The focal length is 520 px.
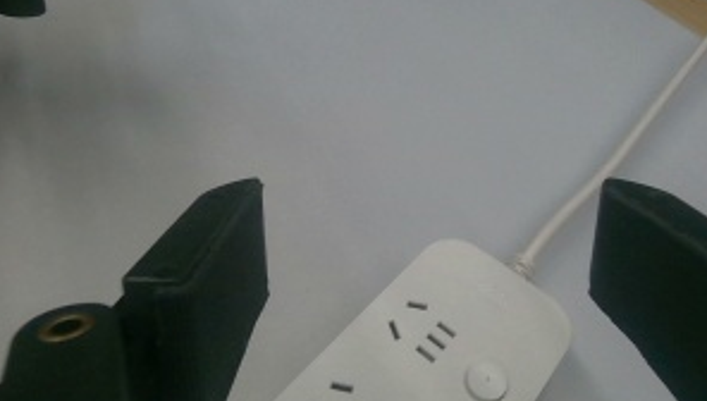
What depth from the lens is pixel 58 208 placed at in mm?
262

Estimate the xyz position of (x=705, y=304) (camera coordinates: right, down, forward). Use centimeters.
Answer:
(4.9, 1.5, 7.1)

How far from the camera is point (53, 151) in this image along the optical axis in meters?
0.286

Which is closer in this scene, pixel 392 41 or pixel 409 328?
pixel 409 328

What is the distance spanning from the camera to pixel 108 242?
9.88 inches

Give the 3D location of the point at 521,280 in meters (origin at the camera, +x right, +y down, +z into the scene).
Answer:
(0.068, 0.032, 0.209)

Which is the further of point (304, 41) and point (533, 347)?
point (304, 41)

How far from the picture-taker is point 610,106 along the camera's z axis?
332 mm

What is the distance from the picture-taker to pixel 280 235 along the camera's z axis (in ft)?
0.847

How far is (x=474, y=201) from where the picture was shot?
0.277m

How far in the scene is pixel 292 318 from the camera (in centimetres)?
23.0

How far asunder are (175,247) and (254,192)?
0.019 m

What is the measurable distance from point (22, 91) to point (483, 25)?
12.44 inches

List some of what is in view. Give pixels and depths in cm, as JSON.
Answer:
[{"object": "strip", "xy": [428, 356], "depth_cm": 18.8}]

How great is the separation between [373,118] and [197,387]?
0.262 meters

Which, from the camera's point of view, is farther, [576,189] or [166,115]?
[166,115]

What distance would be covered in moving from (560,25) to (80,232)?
358mm

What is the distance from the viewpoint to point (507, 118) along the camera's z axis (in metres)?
0.322
